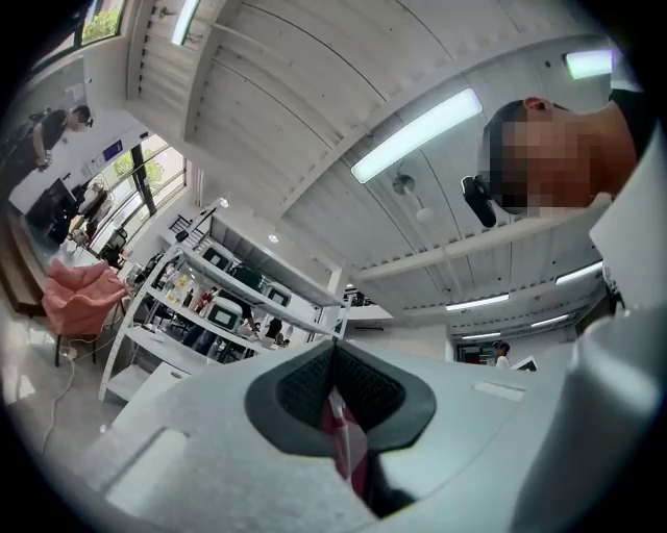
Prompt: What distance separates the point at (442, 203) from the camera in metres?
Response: 1.41 m, roughly.

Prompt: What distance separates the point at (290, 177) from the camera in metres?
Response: 1.75 m, roughly.

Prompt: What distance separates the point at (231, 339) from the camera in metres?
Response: 1.05 m, roughly.

